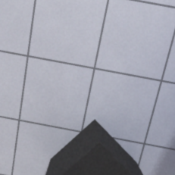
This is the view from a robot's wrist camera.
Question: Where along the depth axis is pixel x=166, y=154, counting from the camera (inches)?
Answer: 5.4 in.

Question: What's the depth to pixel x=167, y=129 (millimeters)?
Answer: 136 mm.

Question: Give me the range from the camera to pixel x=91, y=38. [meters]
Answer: 0.128 m.

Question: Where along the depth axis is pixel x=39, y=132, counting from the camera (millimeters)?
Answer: 134 mm.

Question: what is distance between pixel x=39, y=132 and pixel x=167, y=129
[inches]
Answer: 3.0 in.

